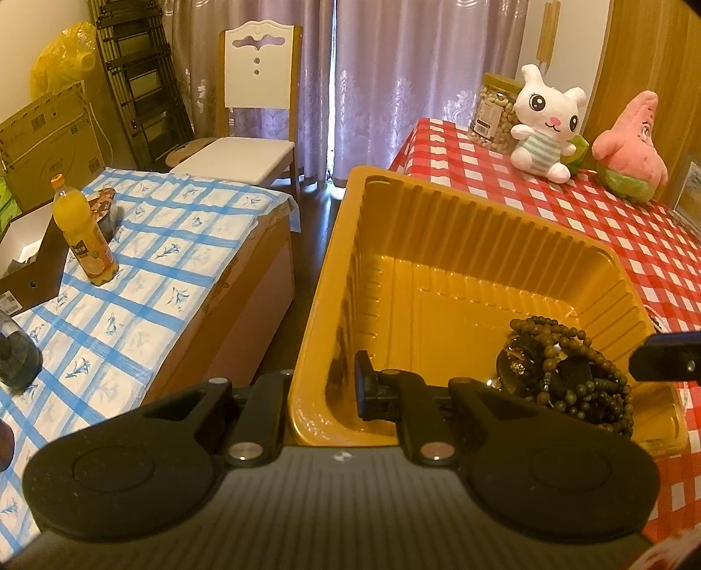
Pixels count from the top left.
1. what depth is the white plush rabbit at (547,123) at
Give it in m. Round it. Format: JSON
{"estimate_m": 0.40}
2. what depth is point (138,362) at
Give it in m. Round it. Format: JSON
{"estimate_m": 0.49}
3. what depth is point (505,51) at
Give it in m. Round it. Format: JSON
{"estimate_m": 1.02}
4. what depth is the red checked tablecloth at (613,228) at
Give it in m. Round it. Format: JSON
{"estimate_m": 0.40}
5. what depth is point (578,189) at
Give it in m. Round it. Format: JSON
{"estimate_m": 0.47}
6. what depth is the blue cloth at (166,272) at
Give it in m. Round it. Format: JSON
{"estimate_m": 0.64}
